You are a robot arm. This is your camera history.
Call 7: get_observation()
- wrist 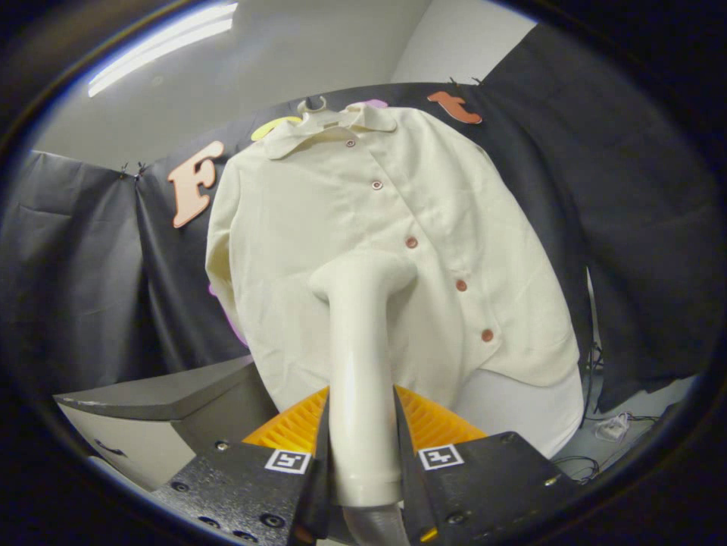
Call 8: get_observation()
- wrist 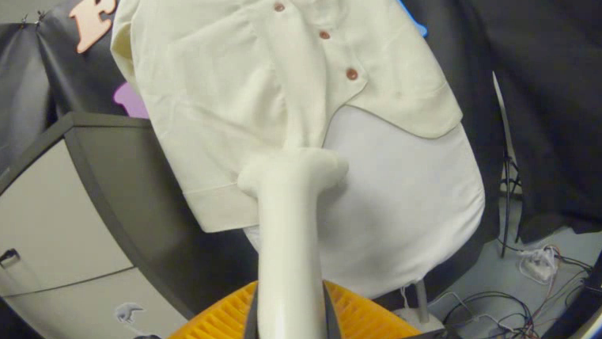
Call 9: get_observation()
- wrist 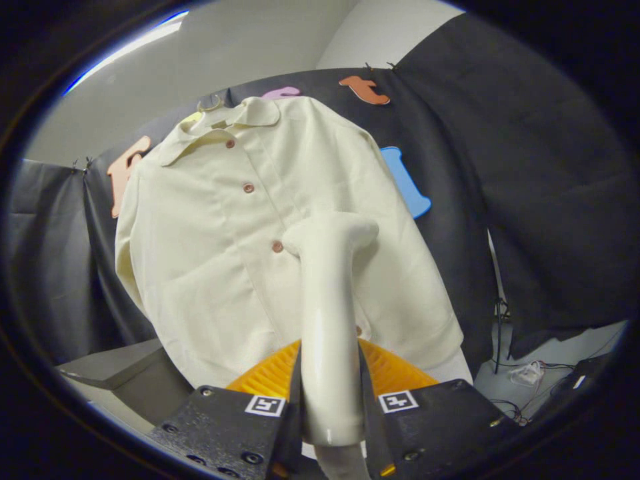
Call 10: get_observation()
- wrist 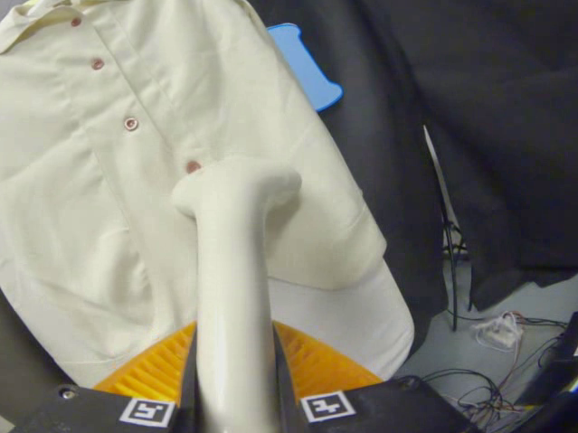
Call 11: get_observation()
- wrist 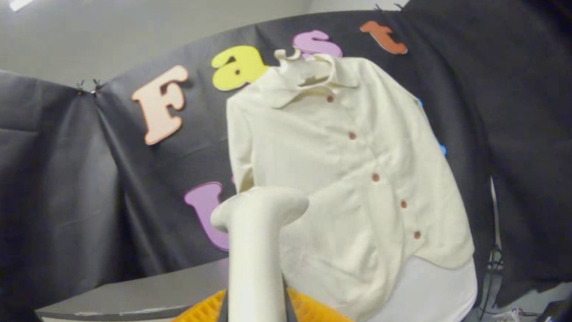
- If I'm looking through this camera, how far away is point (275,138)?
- Approx. 456 mm.
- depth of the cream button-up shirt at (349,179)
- Approx. 430 mm.
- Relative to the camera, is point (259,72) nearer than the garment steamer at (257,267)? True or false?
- False.
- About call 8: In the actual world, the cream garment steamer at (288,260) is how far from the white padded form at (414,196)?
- Approx. 243 mm.
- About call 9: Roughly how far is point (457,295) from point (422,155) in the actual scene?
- Approx. 604 mm.
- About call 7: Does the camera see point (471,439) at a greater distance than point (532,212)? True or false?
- False.
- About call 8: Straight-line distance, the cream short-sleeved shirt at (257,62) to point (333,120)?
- Approx. 131 mm.
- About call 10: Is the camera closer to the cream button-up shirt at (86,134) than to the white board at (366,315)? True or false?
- True.
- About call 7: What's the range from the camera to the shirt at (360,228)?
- Approx. 298 mm.
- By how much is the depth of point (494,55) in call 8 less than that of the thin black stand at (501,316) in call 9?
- 176 mm.
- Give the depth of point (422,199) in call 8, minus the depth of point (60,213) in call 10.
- 92 mm.
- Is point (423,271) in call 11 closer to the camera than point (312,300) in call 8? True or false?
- False.
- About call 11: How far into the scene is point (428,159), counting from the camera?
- Approx. 438 mm.
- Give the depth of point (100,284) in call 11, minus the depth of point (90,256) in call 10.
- 226 mm.
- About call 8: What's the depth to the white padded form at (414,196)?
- Approx. 313 mm.
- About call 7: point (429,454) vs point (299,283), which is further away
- Point (299,283).
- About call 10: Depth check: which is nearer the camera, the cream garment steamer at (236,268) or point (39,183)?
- The cream garment steamer at (236,268).
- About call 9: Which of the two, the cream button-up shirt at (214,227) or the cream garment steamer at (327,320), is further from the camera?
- The cream button-up shirt.
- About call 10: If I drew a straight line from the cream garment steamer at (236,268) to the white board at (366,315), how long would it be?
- Approx. 230 mm.
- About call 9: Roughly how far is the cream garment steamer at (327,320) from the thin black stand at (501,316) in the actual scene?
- Approx. 1294 mm.
